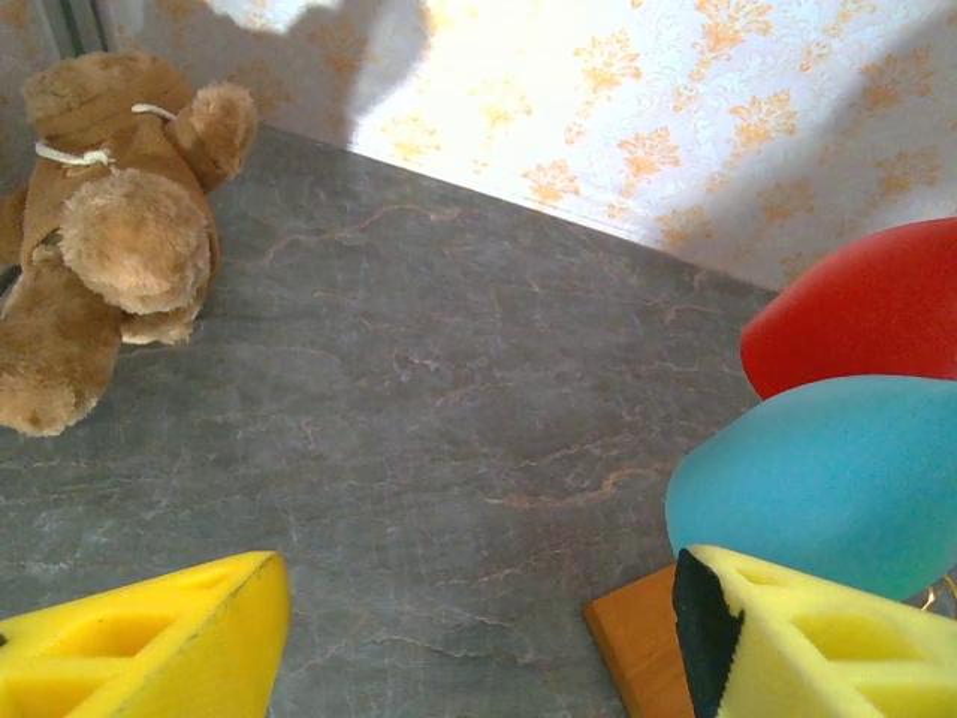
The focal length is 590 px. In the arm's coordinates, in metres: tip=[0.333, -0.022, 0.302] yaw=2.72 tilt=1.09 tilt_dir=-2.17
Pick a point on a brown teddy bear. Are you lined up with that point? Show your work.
Brown teddy bear: at (108, 232)
Going straight down, the gripper lands at: (322, 711)
Gap right in the picture ≈ -0.132 m
Gap up in the picture ≈ 0.169 m
Picture right, in the arm's axes = (cos(yaw), sin(yaw)) = (cos(2.72), sin(2.72)) = (-0.912, 0.409)
Picture up, in the arm's axes = (-sin(yaw), cos(yaw)) = (-0.409, -0.912)
Move = gap right × picture right + gap up × picture up = -0.132 × (-0.912, 0.409) + 0.169 × (-0.409, -0.912) = (0.051, -0.208) m
Target = tip + move = (0.333, -0.022) + (0.051, -0.208) = (0.384, -0.230) m
Distance to move = √(0.051² + (-0.208)²) = 0.214 m
Lined up (within 0.02 m)? 0.214 ≥ 0.02, so no
